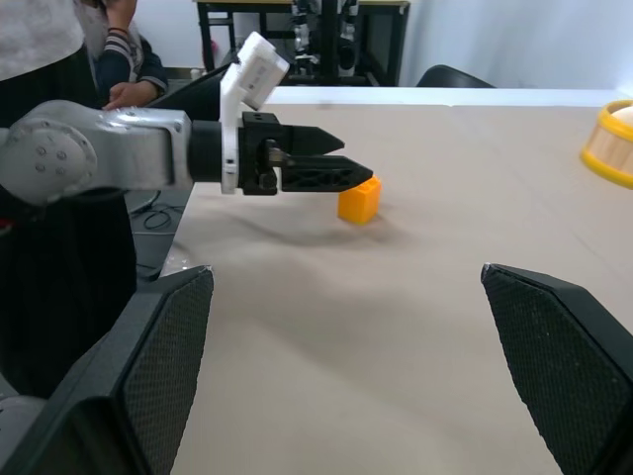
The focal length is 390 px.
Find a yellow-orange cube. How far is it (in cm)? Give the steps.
Pixel: (360, 200)
Edges: (338, 216), (380, 194)
Size in the image = sqrt((380 - 338)^2 + (216 - 194)^2) = 47 px
True size: about 4.5 cm
Distance = focal length * true size / size in the image = 390 * 4.5 / 47 = 37.3 cm
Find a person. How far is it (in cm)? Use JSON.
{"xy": [58, 40], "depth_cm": 49.9}
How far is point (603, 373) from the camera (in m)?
0.061
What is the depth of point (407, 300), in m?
0.295
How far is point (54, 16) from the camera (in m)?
0.486
